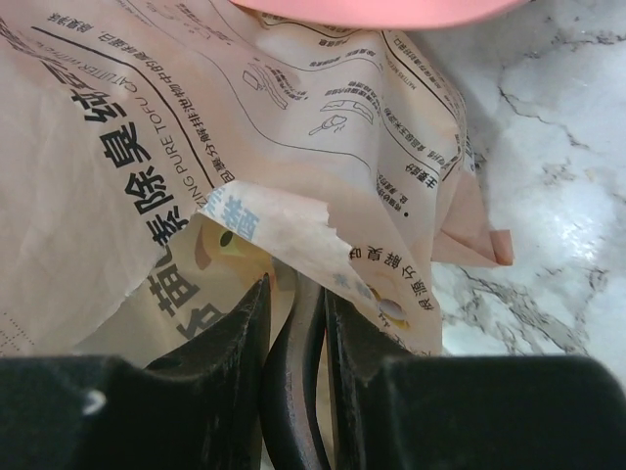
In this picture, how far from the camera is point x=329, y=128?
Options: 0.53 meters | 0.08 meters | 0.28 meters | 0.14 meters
0.14 meters
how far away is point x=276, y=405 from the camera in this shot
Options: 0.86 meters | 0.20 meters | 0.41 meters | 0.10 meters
0.10 meters
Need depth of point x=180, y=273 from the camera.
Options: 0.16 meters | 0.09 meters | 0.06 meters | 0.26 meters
0.16 meters
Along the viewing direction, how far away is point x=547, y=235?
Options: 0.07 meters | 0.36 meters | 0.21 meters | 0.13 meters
0.21 meters
